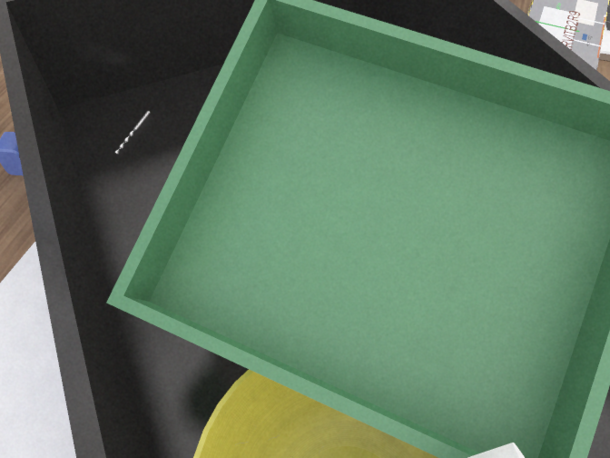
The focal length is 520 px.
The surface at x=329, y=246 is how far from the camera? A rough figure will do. About 12 in
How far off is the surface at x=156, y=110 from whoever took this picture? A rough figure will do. About 21 in
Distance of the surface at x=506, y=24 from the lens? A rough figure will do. About 17 in
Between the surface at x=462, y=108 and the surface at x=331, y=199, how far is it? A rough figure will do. About 4 in
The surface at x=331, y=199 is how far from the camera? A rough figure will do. About 12 in
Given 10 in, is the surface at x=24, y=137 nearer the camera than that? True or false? False
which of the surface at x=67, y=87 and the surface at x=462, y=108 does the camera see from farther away The surface at x=67, y=87
